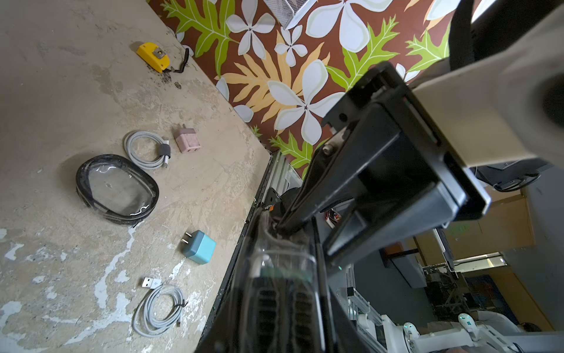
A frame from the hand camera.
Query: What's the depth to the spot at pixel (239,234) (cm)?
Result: Approx. 47.1 centimeters.
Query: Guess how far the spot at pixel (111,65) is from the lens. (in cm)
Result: Approx. 38.6 centimeters.
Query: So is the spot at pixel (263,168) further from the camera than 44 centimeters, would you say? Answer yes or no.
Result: Yes.
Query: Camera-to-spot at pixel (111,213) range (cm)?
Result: Approx. 27.1 centimeters.
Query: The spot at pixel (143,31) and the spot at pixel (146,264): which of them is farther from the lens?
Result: The spot at pixel (143,31).
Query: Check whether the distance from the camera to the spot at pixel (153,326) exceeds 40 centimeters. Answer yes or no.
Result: No.
